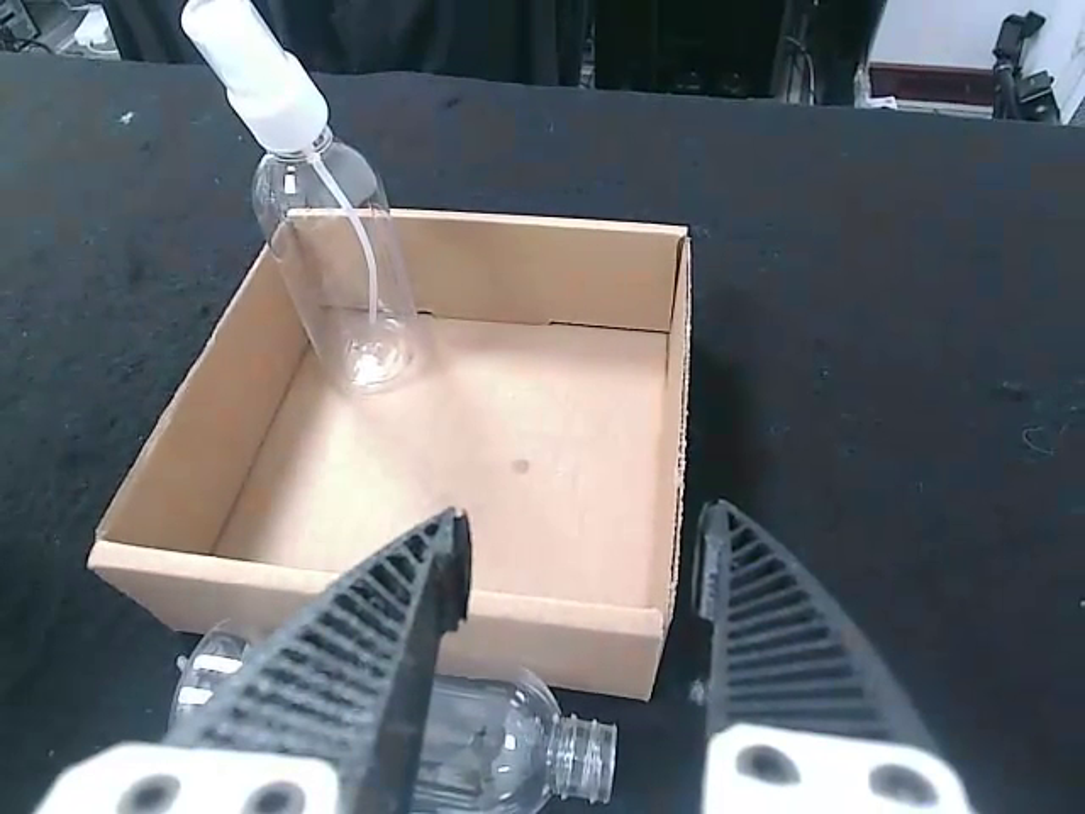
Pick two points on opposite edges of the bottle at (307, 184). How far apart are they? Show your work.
Actual span: about 3.6 cm
Endpoints: (252, 208), (364, 160)
Span in the image = sqrt((364 - 252)^2 + (208 - 160)^2) = 122 px
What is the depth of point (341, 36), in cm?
57.3
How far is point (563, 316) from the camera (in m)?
0.295
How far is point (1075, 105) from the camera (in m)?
0.872
